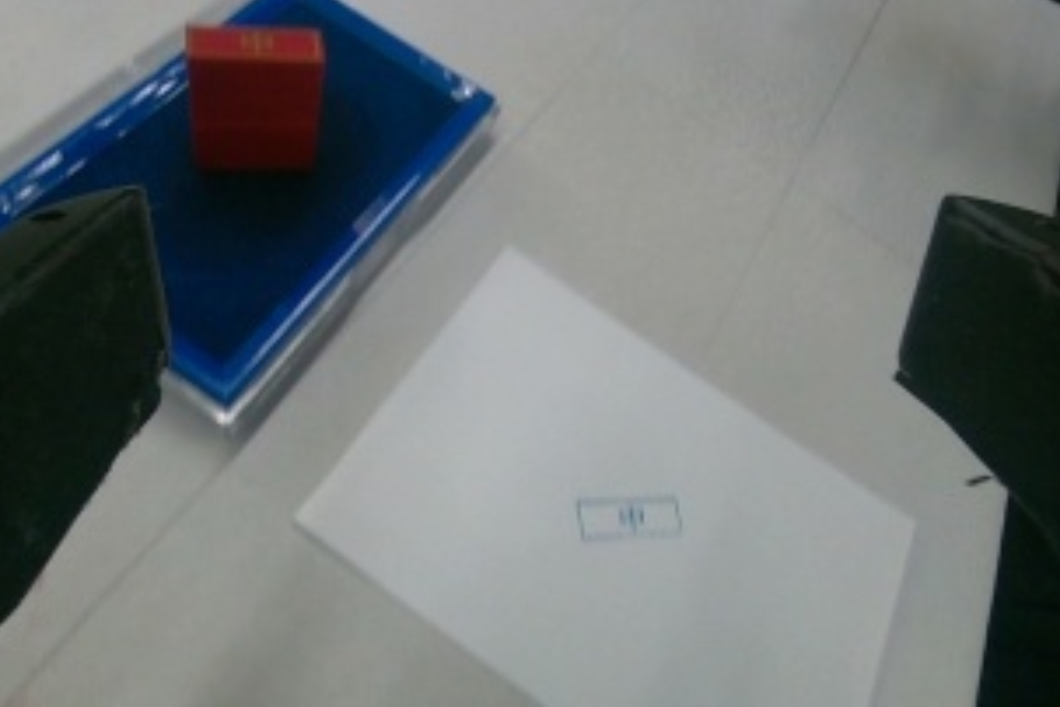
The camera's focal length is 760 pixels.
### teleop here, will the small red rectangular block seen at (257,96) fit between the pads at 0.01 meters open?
No.

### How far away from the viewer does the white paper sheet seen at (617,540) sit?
20.2 centimeters.

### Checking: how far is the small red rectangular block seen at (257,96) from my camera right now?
19.0 centimeters.

